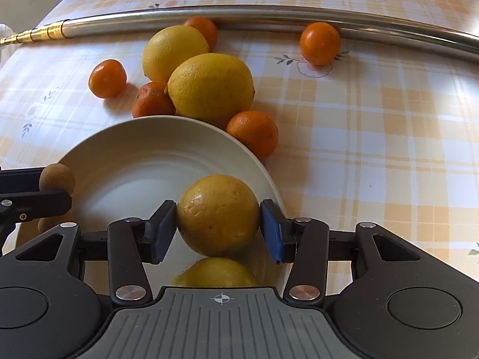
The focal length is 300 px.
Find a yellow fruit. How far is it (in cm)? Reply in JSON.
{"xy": [218, 215], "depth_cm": 12.5}
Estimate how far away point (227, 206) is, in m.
0.127
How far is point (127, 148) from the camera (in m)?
0.221
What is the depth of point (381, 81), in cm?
22.2
